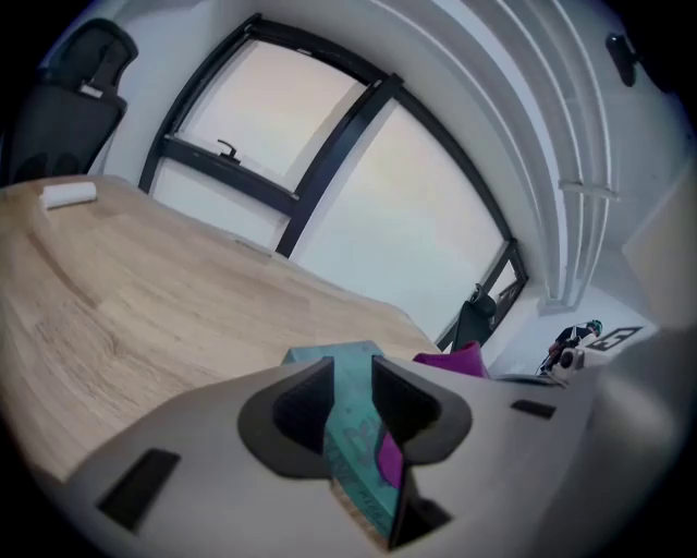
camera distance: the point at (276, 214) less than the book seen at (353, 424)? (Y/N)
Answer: N
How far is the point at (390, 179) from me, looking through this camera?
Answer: Approx. 0.810 m
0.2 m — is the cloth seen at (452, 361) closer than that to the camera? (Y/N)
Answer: Y
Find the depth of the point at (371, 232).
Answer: Approx. 0.909 m
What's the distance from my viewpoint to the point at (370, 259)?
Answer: Approx. 0.972 m
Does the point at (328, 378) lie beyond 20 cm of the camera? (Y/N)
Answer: N
